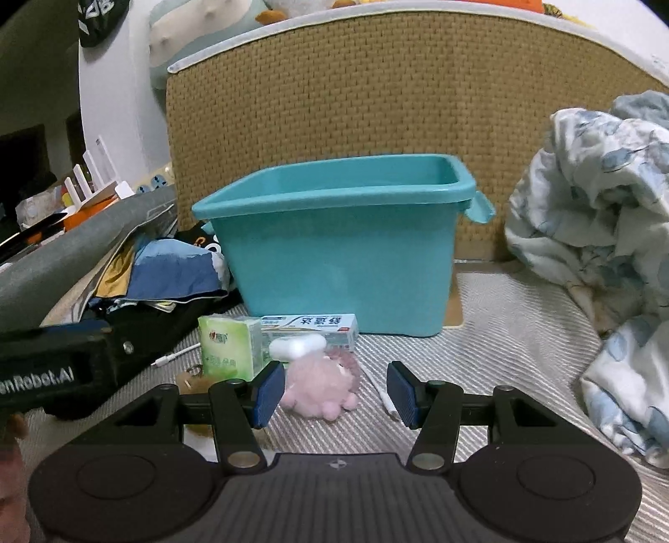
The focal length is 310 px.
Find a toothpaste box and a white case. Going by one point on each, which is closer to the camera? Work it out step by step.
Toothpaste box: at (311, 326), depth ≈ 29.7 cm
White case: at (298, 346), depth ≈ 25.3 cm
Compare the depths: 25.3 < 29.7
Closer to the camera: white case
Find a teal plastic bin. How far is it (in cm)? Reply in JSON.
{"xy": [346, 259], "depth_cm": 26.9}
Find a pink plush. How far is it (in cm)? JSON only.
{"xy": [319, 386], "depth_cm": 22.2}
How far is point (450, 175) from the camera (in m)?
0.283
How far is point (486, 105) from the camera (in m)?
0.367
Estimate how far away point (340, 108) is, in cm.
42.6
